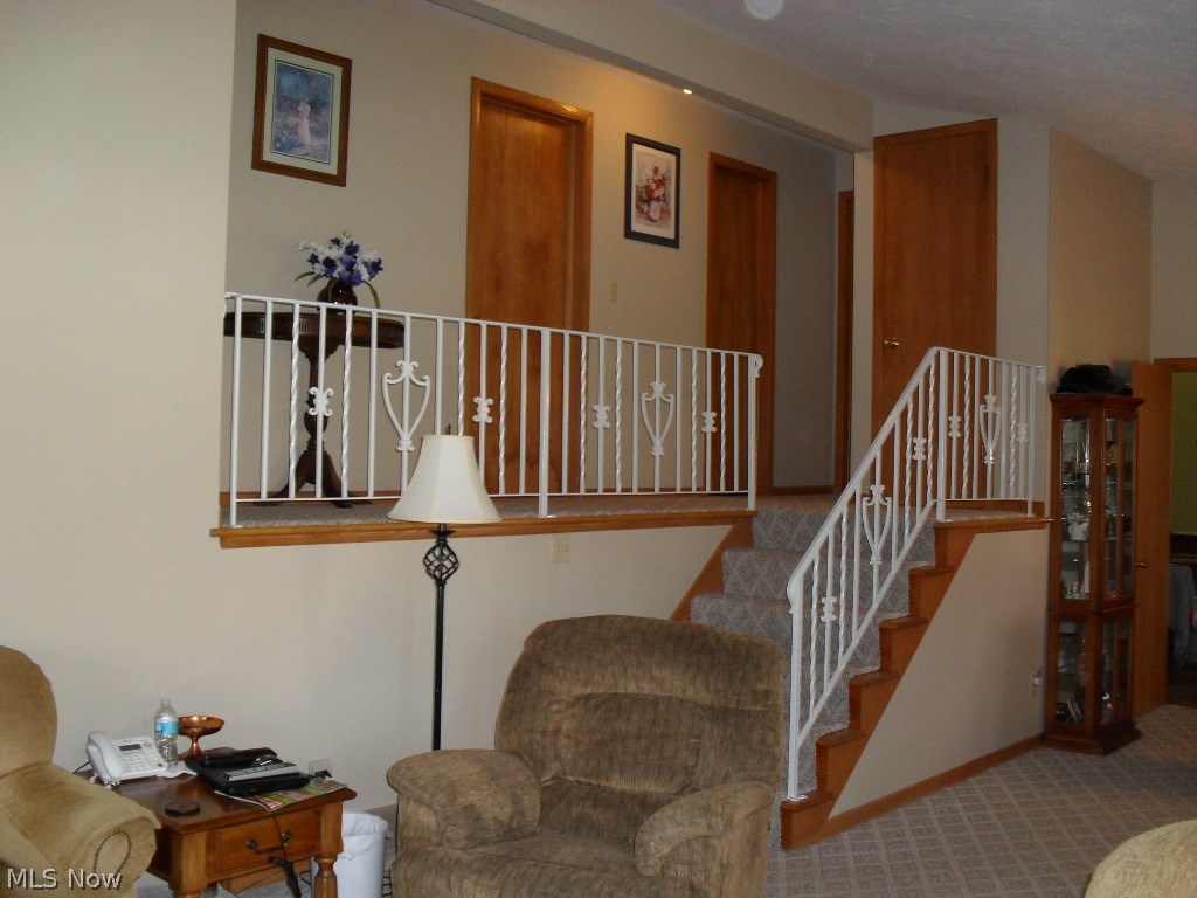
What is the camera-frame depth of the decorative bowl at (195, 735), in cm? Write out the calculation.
Edges: (178, 724), (224, 724)
Physical size parallel to the image plane ≈ 13.9 cm
Size in the image = 224 - 178 = 46 px
Focal length ≈ 1210 px
Depth = focal length * physical size / size in the image = 1210 * 13.9 / 46 = 365.6 cm
